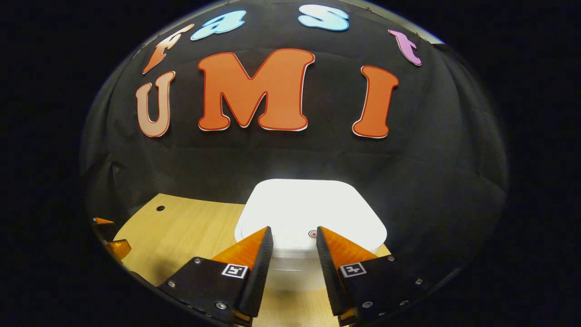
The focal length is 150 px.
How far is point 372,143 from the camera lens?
45.6 cm

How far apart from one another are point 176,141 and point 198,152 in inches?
4.09

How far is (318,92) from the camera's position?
35.7 cm

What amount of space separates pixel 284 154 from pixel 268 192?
23.1 centimetres

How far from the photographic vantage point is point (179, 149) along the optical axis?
417mm

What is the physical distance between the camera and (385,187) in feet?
1.80

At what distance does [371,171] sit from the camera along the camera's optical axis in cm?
52.4

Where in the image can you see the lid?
[308, 213]

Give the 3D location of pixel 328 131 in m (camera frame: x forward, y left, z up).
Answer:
(0.426, -0.116, 0.125)

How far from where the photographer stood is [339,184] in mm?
301

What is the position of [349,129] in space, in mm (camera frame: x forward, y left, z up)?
(424, -184, 137)

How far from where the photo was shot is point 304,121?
403 millimetres

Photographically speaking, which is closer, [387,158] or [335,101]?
[335,101]

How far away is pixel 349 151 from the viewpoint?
46.8 cm

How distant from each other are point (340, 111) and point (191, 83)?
0.47m

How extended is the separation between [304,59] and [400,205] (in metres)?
0.74

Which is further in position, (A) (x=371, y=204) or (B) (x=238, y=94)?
(A) (x=371, y=204)

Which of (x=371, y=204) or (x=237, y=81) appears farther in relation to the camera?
(x=371, y=204)
